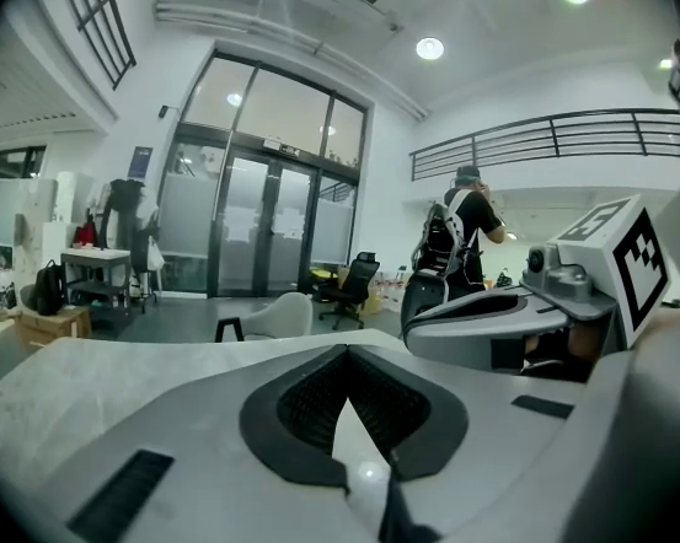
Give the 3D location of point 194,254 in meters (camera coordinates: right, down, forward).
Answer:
(-2.228, -0.218, 2.447)

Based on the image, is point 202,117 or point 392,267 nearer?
point 202,117

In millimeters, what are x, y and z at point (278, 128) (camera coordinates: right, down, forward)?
(-1099, -2482, 2631)

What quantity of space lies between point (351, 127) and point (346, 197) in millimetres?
1597

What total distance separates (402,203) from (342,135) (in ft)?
6.416

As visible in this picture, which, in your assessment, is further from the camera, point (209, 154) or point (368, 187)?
point (368, 187)

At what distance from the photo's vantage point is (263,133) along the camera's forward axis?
2.534 metres

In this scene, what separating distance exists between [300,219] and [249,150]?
1.456m

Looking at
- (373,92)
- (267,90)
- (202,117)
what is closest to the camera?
(202,117)

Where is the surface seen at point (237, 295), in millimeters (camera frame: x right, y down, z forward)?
(-1704, 420, 2908)

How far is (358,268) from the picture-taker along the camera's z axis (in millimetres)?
2730

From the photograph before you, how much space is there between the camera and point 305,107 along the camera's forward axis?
2754mm

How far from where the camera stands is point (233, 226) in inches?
104.73

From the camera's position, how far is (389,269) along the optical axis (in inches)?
153.03

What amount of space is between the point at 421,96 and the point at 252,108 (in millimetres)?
3663

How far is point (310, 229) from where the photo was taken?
3.271 metres

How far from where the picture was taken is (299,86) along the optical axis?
101.95 inches

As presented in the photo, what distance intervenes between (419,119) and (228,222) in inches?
191.38

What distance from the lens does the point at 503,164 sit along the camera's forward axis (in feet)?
7.107

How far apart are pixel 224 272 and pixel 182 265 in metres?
0.667

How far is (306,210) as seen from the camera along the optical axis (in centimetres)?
318.7

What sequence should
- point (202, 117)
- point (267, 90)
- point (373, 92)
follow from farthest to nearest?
point (373, 92) > point (267, 90) > point (202, 117)
